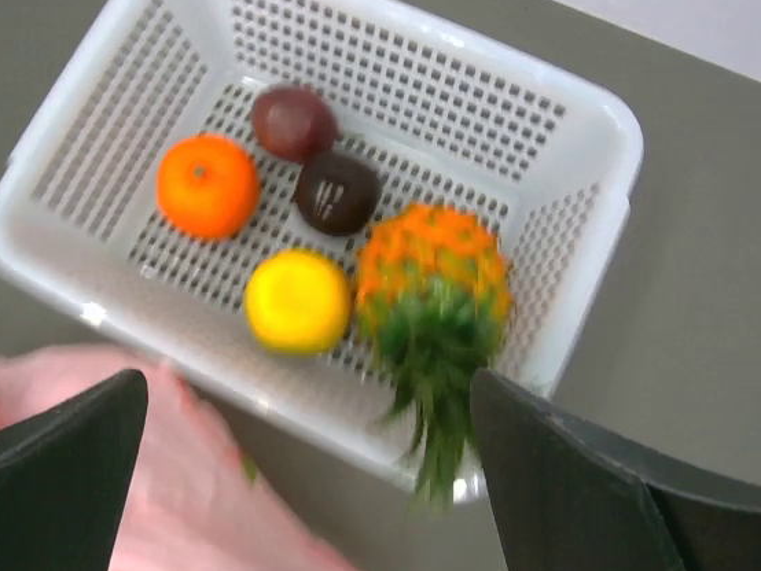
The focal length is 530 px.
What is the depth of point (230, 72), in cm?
44.3
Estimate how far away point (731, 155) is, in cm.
43.5
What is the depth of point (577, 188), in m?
0.347
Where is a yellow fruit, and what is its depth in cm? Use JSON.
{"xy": [298, 293], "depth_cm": 35.0}
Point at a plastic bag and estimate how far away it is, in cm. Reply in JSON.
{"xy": [213, 556], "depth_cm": 25.5}
